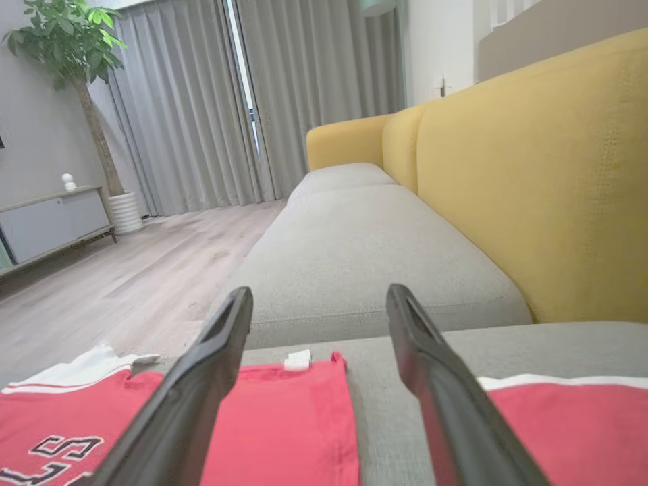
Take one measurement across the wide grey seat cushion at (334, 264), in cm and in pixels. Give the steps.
Real span ≈ 49.8 cm
Endpoints: (233, 274), (481, 251)
Span in pixels = √((481 − 233)² + (274 − 251)²) = 249 px
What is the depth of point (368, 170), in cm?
202.4
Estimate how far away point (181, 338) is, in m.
1.179
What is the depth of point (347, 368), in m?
0.335
